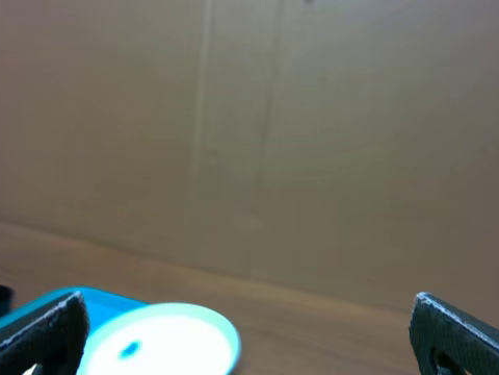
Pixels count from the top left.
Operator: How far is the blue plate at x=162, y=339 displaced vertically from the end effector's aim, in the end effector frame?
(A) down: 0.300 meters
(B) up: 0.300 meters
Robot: (A) down: 0.300 meters
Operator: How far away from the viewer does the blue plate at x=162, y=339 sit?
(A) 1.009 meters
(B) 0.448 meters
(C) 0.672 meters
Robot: (B) 0.448 meters
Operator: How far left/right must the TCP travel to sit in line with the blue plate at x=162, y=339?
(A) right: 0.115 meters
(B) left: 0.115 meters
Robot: (B) left: 0.115 meters
